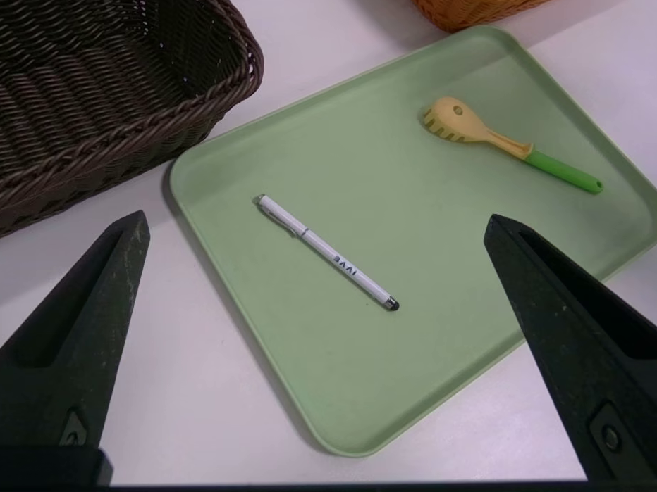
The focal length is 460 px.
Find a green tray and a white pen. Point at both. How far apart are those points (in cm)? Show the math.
Green tray: at (467, 281), depth ≈ 36.8 cm
White pen: at (327, 253), depth ≈ 35.8 cm
Gap in the image plane ≈ 11.7 cm
Depth gap = 36.8 - 35.8 = 1.0 cm
Straight-line distance = sqrt(gap in the image plane^2 + depth gap^2) = sqrt(11.7^2 + 1.0^2) = 11.7 cm
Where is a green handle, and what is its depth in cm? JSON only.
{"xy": [565, 172], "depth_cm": 40.8}
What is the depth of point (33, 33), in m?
0.371
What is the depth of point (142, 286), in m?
0.342
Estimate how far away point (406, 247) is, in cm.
37.4
